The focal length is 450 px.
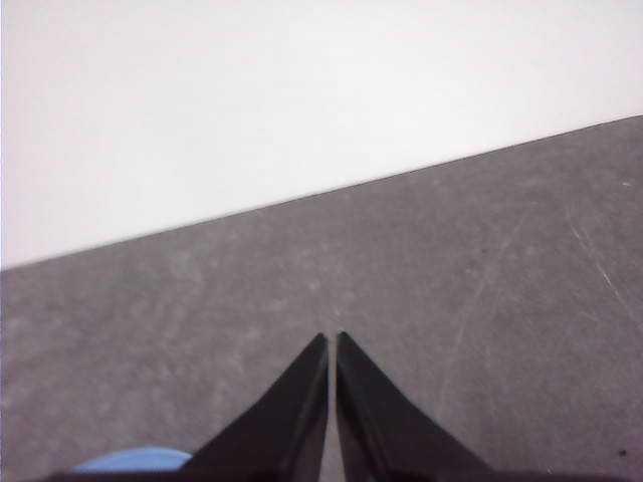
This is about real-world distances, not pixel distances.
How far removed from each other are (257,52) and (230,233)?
26.4 centimetres

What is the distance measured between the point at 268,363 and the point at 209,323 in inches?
4.24

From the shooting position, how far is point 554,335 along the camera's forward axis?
0.358 meters

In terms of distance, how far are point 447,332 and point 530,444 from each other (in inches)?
4.64

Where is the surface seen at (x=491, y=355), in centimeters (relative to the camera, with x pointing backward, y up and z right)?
(-35.5, -9.1, 12.7)

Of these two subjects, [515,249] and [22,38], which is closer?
[515,249]

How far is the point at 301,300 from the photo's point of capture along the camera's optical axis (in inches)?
19.01

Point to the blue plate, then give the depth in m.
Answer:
[136,461], 0.316 m

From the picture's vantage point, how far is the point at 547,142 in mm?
716

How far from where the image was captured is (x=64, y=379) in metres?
0.458

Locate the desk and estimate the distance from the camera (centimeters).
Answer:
(482, 302), 41.4 centimeters

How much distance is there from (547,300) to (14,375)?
54.0 centimetres

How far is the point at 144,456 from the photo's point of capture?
318mm

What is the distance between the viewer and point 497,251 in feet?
1.572

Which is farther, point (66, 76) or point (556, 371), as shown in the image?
point (66, 76)

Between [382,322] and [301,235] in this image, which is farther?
[301,235]

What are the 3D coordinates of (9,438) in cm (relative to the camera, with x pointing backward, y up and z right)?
(-39.7, -17.6, -28.2)

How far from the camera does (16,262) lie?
2.554ft

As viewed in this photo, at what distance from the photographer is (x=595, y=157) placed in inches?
24.61
